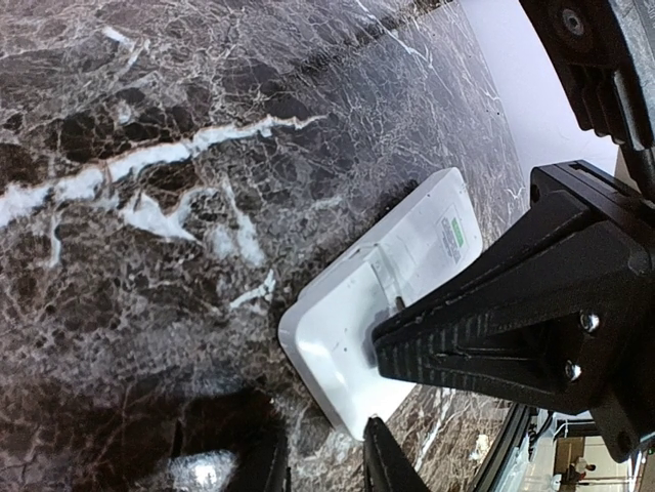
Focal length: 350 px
1. Which way should you move, and how far in each direction, so you point directly at the green label, in centimetres?
Right 6.7 cm / up 2.8 cm
2. Say the depth of the green label. (in centimetres)
17.0 cm
